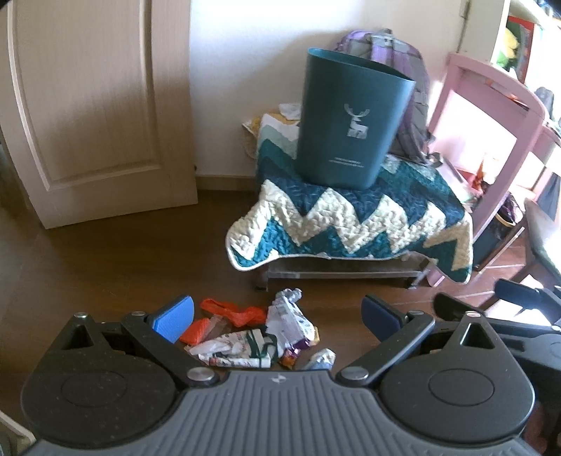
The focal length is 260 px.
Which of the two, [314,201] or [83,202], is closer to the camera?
[314,201]

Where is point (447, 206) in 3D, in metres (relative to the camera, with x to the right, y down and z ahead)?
(0.473, -0.082, 0.604)

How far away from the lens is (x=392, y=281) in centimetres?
88.6

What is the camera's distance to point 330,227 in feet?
1.909

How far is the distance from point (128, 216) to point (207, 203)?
35.0 centimetres

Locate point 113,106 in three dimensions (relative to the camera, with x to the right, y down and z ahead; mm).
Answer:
(-515, -416, 649)

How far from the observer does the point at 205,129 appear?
2.993 ft

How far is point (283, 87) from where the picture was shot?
802 mm

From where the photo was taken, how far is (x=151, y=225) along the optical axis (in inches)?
38.02

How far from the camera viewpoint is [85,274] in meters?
0.769

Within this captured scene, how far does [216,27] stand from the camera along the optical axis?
0.628 meters

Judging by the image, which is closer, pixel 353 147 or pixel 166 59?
pixel 353 147

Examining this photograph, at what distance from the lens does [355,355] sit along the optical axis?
0.694m

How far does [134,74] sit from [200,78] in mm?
239

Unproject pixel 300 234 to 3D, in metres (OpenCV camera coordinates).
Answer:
(0.059, -0.004, 0.614)

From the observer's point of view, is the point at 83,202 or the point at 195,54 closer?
the point at 195,54

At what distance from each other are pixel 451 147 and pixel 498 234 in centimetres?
44.7

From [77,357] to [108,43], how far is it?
85.3cm

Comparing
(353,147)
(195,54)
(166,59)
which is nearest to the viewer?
(353,147)

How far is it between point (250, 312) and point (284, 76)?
75.9 centimetres

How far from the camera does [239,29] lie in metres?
0.640

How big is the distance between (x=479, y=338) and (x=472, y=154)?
1.341 meters

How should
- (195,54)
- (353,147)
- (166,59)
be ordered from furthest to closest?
(195,54) → (166,59) → (353,147)
